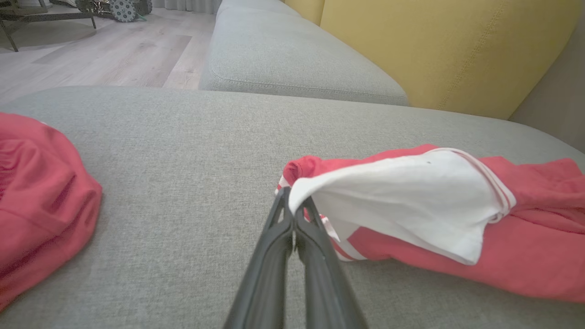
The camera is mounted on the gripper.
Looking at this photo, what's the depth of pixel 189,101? 296 millimeters
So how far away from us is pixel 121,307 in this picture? 114 millimeters
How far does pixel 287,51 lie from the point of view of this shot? 603 millimeters
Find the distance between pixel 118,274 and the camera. 124 millimeters
